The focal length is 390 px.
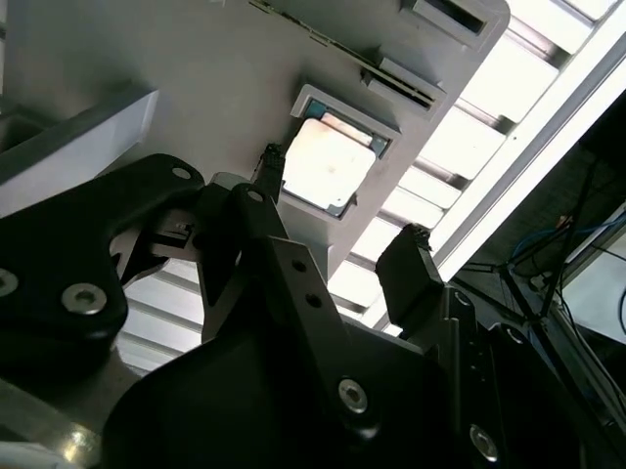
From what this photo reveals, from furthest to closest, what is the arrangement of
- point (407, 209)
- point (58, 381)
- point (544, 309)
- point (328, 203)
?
point (544, 309)
point (407, 209)
point (328, 203)
point (58, 381)

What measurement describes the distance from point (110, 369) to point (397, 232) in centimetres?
21.4

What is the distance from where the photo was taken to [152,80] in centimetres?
20.3

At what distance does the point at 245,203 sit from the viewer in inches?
4.19

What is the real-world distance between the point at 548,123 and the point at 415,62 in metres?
0.09

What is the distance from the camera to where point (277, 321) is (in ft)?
0.26

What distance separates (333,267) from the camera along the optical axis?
0.27 m

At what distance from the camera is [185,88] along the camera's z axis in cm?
20.5

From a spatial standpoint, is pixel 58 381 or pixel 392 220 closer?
pixel 58 381

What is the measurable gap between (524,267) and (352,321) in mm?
1321

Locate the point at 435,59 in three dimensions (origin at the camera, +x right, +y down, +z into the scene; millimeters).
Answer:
(62, -86, 191)

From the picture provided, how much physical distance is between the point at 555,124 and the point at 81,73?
0.848 feet

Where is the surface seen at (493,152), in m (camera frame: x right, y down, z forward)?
(0.106, -0.046, 0.225)

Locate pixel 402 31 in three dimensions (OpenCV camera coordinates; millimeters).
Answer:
(44, -96, 185)

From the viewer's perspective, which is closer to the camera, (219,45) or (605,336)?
(219,45)

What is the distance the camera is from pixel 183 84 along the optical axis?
0.668ft

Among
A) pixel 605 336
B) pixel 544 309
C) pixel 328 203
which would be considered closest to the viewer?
pixel 328 203

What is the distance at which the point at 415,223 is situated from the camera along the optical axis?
25.3 centimetres

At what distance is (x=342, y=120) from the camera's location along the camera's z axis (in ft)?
0.65

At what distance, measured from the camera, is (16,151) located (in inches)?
4.90

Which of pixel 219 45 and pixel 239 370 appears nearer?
pixel 239 370

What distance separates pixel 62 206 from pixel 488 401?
0.09 m
